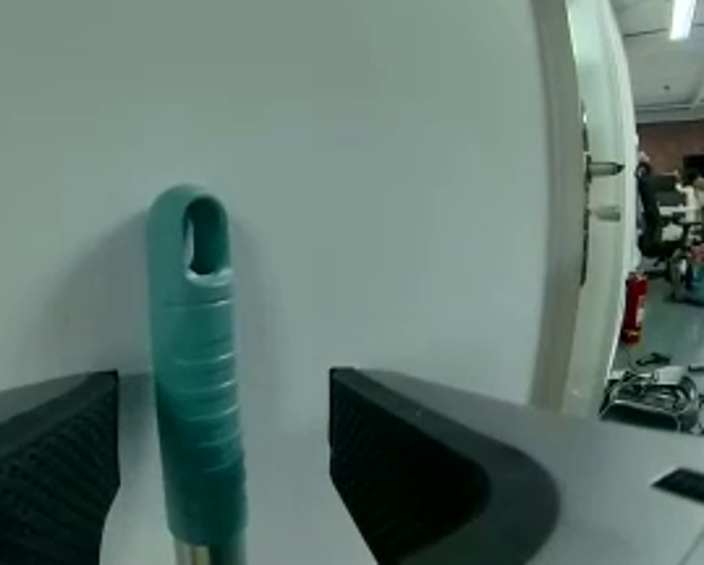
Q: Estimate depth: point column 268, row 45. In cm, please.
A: Somewhere near 12 cm.
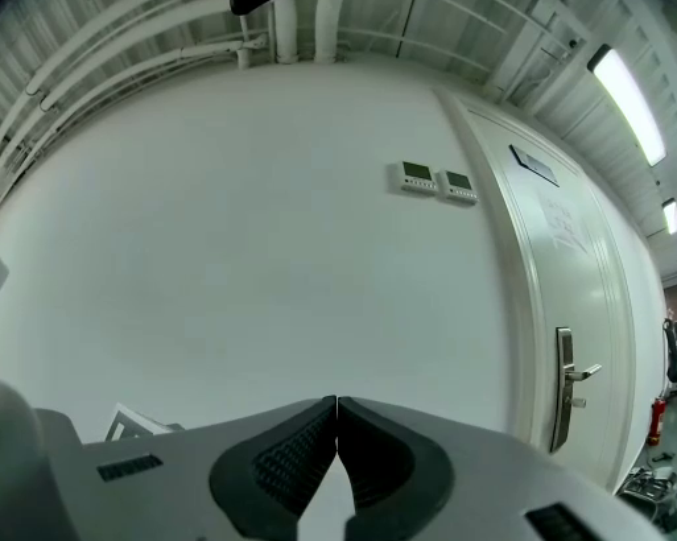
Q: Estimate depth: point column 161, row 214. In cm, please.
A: Somewhere near 34 cm.
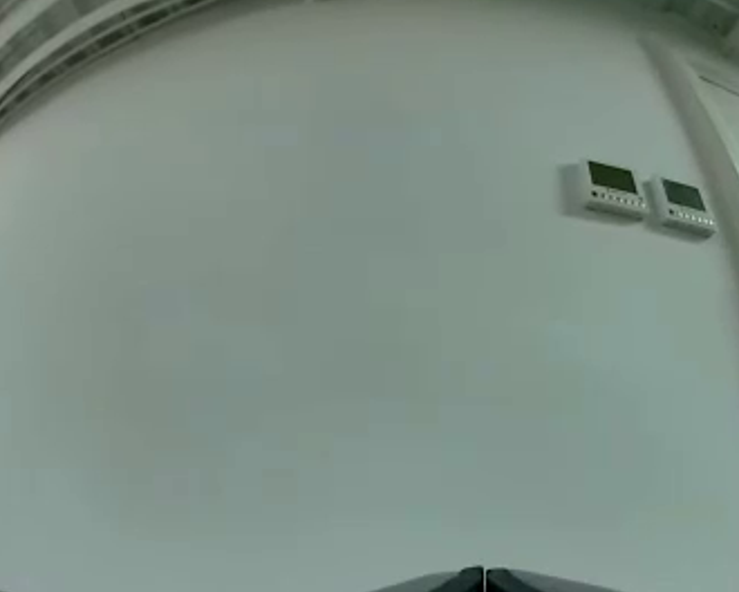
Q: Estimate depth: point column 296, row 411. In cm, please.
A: Somewhere near 31 cm.
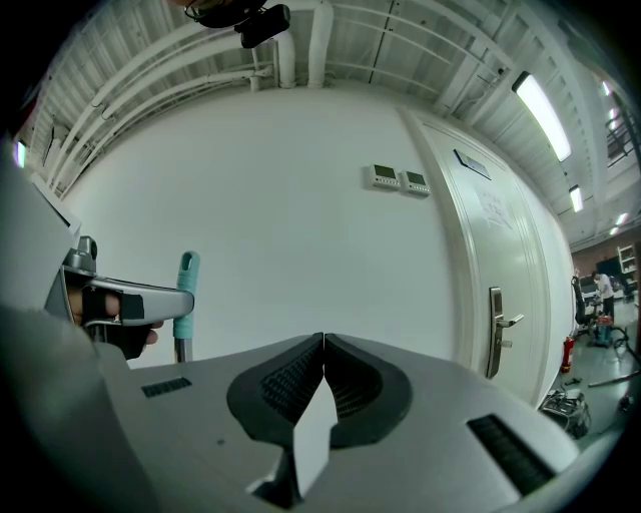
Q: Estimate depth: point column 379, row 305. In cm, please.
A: Somewhere near 32 cm.
